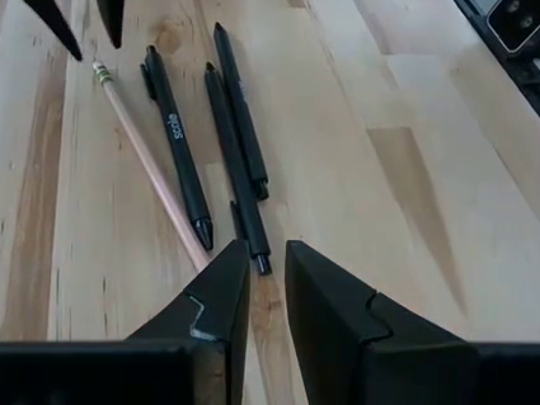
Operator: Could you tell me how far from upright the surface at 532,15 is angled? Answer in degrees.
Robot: About 9 degrees.
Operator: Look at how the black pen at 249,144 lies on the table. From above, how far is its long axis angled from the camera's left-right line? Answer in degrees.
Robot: About 77 degrees.
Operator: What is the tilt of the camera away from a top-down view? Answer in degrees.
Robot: About 33 degrees.
